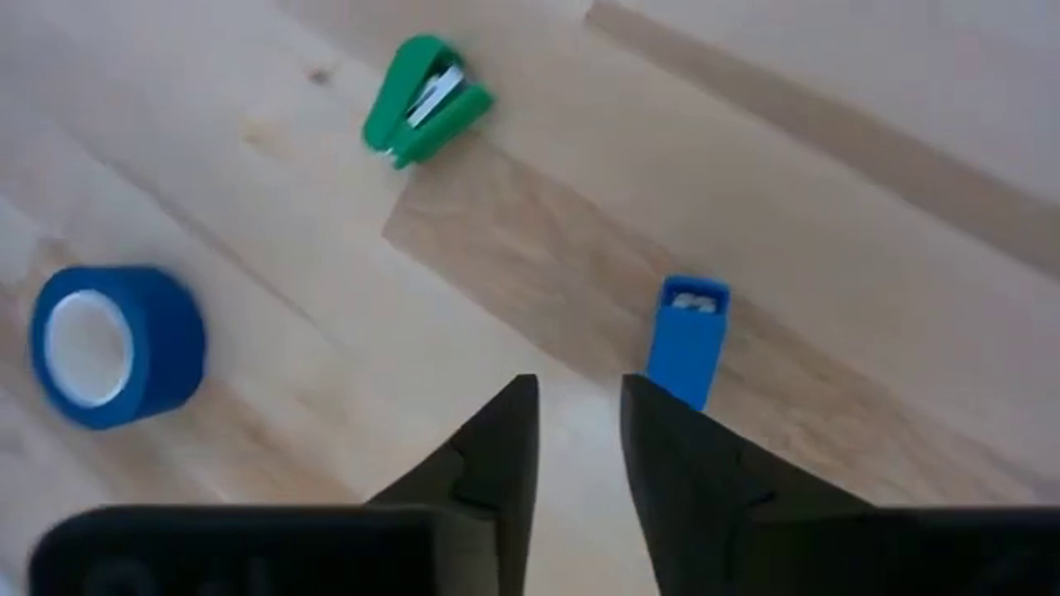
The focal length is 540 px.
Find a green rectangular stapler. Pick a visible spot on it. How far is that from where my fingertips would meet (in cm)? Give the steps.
Where the fingertips would meet: pixel (583, 397), depth: about 11.0 cm
Green rectangular stapler: pixel (433, 101), depth: about 16.2 cm
Forward = object depth - fingertip depth = 16.2 - 11.0 = 5.2 cm
Right of the fingertips: about -4.0 cm
Down from the fingertips: about -8.0 cm
Total distance = sqrt(forward^2 + right^2 + down^2) = sqrt(5.2^2 + (-4.0)^2 + (-8.0)^2) = 10.3 cm
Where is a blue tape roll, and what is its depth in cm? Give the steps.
Pixel: (116, 313)
Edge pixels: (117, 267), (117, 426)
Size in the image = 426 - 267 = 159 px
Real size: about 5.9 cm
Depth = focal length * real size / size in the image = 540 * 5.9 / 159 = 20.0 cm
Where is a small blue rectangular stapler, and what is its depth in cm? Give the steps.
Pixel: (693, 297)
Edge pixels: (655, 336), (720, 347)
Size in the image = sqrt((720 - 655)^2 + (347 - 336)^2) = 66 px
Real size: about 1.6 cm
Depth = focal length * real size / size in the image = 540 * 1.6 / 66 = 13.1 cm
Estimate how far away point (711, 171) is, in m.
0.15
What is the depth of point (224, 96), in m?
0.20
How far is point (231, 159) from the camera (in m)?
0.20
